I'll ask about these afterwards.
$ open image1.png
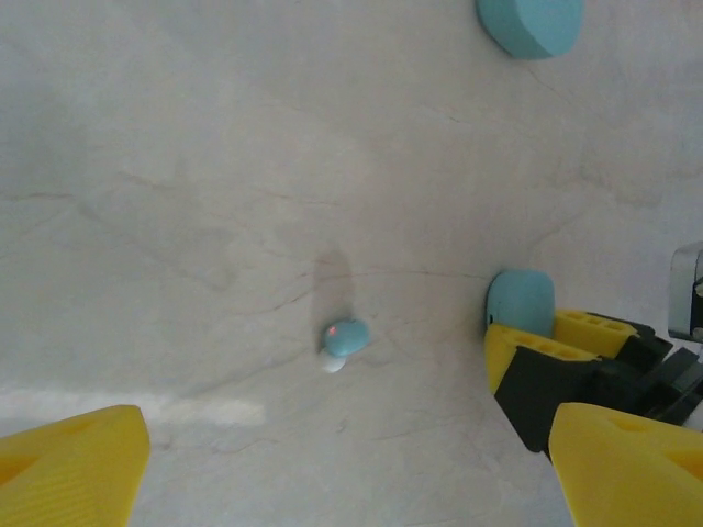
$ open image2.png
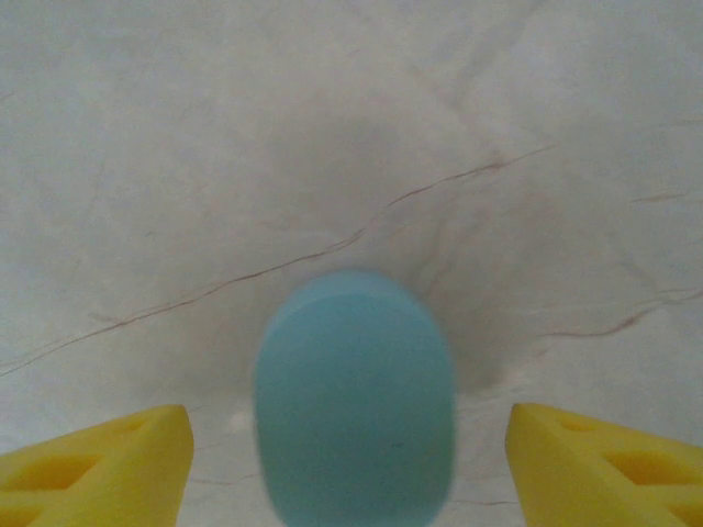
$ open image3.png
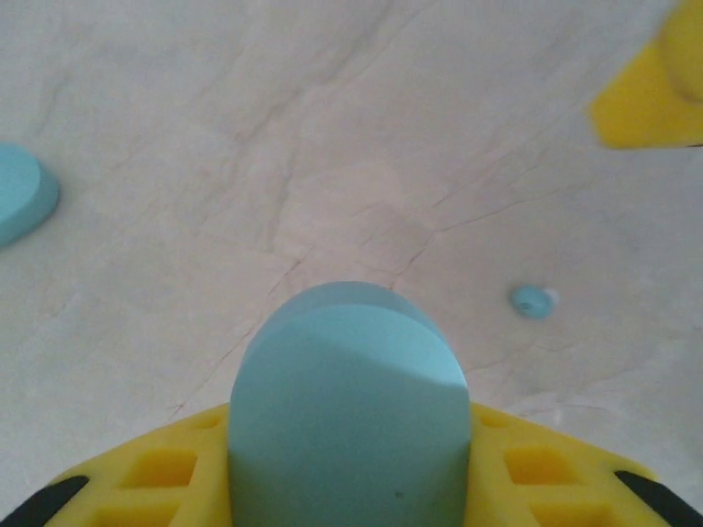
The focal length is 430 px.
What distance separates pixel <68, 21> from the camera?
~25.9 centimeters.
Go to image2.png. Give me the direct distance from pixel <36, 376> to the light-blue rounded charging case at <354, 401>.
~8.1 centimeters.
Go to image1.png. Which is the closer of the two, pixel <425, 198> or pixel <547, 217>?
Pixel <425, 198>.
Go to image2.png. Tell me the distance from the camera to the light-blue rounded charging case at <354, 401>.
~8.4 centimeters.
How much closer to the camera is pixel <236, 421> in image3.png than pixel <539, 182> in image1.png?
20.7 centimeters.
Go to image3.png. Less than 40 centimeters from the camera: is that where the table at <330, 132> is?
Yes.
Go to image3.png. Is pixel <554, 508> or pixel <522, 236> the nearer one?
Pixel <554, 508>.
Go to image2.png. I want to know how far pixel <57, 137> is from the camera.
~9.3 centimeters.
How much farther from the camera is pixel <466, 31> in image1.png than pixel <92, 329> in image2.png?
10.5 centimeters.
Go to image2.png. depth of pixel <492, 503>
~11.8 centimeters.
